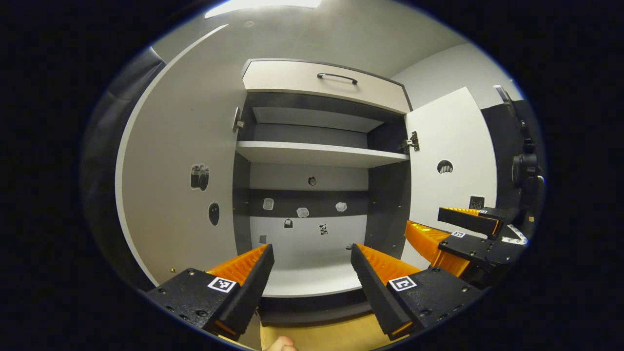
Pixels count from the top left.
Operator: Please report the distance between the lens and the surface at (261, 182). Answer in cm.
Robot: The distance between the lens and the surface at (261, 182) is 50.3 centimetres.
Operator: What distance is the surface at (317, 70) from the camera at in cm?
Robot: From where the picture was taken, the surface at (317, 70) is about 32.2 centimetres away.
Operator: Which one's nearer, the surface at (322, 231) or the surface at (362, 92)?
Robot: Weighing the surface at (322, 231) against the surface at (362, 92) for camera distance, the nearer is the surface at (362, 92).
